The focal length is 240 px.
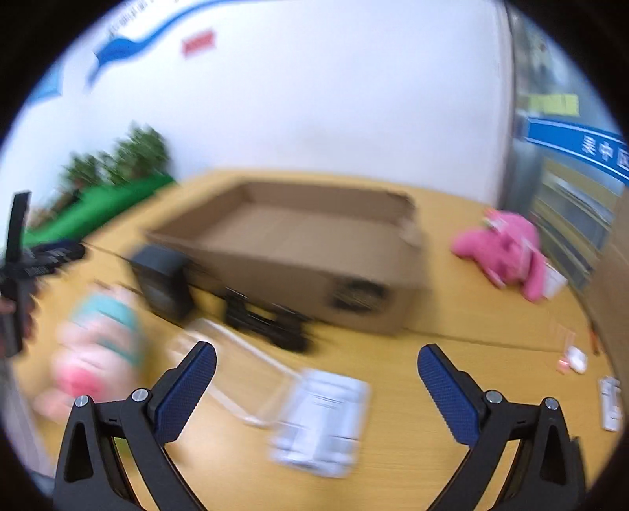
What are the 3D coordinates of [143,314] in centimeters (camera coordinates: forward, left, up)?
(31.5, 27.8, -6.8)

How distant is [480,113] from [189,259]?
3.756ft

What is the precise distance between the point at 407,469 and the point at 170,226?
0.53 m

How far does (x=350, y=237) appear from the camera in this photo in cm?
51.8

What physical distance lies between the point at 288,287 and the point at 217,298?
134 millimetres

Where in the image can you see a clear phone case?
(235, 373)

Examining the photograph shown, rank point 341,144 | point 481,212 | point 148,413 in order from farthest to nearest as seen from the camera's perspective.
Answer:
1. point 341,144
2. point 481,212
3. point 148,413

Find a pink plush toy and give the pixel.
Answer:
(503, 247)

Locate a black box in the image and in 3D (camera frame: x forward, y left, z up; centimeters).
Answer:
(163, 283), at (25.5, 18.7, -1.4)

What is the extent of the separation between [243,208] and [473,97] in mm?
1019

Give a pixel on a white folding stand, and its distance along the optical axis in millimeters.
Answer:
(322, 424), 198 millimeters

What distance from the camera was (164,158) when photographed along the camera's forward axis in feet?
3.73

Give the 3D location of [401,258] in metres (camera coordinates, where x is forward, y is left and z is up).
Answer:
(0.459, -0.170, 0.026)

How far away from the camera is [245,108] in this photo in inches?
38.07

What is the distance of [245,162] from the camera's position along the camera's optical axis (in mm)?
1145

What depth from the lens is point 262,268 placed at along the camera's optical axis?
0.939ft

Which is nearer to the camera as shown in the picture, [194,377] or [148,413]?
[148,413]

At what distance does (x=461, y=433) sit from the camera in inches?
2.53

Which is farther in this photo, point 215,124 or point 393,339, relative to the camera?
point 215,124

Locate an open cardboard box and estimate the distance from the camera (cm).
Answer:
[298,251], 46.4 cm

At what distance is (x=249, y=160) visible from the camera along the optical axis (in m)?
1.13

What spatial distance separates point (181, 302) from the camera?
0.928 ft
